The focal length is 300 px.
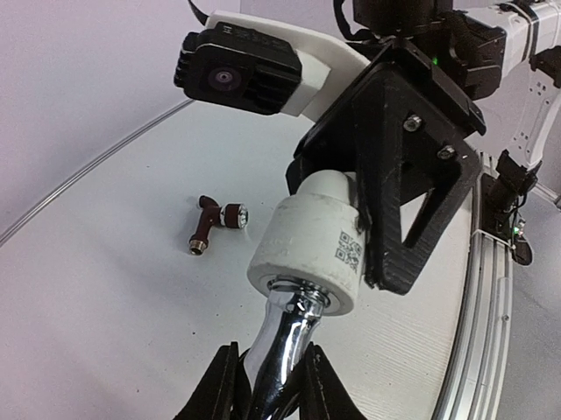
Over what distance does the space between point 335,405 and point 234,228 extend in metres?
0.405

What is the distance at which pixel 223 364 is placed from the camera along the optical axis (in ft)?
0.246

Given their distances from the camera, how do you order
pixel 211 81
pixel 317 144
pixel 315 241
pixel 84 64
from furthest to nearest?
1. pixel 84 64
2. pixel 317 144
3. pixel 211 81
4. pixel 315 241

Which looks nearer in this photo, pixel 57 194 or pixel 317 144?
pixel 317 144

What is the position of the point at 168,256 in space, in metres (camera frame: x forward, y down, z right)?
(0.411, 0.076, -0.151)

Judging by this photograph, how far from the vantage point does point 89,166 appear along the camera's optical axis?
0.535 meters

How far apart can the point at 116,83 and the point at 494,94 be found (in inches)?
33.70

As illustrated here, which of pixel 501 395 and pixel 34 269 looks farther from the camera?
pixel 34 269

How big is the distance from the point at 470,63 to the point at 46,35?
1.920ft

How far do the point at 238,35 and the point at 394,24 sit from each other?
103mm

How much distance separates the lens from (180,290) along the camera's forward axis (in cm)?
37.8

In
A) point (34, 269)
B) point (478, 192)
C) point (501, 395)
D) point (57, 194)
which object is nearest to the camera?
point (501, 395)

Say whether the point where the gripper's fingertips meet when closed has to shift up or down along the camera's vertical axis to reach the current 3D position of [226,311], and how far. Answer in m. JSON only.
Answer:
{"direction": "down", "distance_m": 0.085}

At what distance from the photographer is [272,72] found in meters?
0.121

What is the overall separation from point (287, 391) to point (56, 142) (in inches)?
23.94

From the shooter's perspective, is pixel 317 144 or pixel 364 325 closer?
pixel 317 144

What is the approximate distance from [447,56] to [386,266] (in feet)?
0.563

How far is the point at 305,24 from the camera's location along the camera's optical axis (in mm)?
692

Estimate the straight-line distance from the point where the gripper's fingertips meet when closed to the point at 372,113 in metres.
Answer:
0.094

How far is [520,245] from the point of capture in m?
0.456

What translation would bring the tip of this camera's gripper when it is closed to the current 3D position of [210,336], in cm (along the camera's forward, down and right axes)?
(24.6, 11.1, -7.7)

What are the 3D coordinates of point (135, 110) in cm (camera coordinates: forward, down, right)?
(61.9, -21.9, -31.9)

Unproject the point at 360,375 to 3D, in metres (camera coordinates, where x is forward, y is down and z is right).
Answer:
(0.315, 0.210, 0.108)

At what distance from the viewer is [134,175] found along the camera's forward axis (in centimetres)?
52.2

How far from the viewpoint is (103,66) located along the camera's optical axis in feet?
1.592

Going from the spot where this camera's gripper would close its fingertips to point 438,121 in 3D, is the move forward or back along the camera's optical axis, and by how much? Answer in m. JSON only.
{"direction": "forward", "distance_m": 0.018}

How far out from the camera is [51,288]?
0.348m
